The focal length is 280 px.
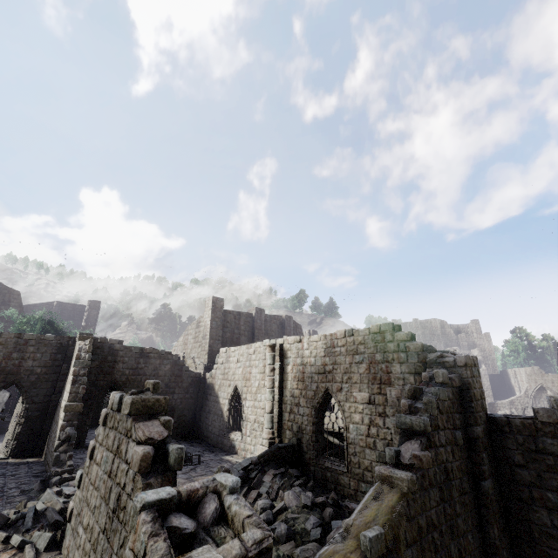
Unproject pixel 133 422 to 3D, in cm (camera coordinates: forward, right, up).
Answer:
(562, -292, -289)

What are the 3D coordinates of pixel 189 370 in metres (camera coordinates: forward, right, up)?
(23.27, -7.45, -7.67)

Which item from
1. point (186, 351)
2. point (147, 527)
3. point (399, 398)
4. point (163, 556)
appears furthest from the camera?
point (186, 351)

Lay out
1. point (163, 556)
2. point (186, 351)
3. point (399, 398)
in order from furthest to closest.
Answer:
point (186, 351) → point (399, 398) → point (163, 556)

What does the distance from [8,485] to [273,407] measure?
12000mm

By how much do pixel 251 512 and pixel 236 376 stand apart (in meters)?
16.8

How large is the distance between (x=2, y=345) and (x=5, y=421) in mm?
10835

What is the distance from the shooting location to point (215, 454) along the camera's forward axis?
17.8 meters

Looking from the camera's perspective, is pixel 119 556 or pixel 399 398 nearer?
pixel 119 556

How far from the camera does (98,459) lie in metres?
6.82

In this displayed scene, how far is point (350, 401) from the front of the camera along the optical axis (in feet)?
41.4

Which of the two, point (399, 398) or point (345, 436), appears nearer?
point (399, 398)

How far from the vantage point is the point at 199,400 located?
2283 centimetres

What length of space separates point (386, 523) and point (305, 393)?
922 cm

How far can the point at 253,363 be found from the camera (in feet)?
62.0

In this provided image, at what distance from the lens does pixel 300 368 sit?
15578mm

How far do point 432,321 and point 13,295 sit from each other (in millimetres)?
78879

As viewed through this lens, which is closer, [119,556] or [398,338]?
[119,556]

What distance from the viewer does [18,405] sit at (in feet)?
56.3

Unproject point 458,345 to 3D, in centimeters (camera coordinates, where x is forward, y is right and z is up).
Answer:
(6581, 4226, -1573)

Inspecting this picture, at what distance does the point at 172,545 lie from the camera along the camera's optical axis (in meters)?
3.42

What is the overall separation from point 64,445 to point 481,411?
58.0 ft

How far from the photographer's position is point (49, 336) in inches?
707
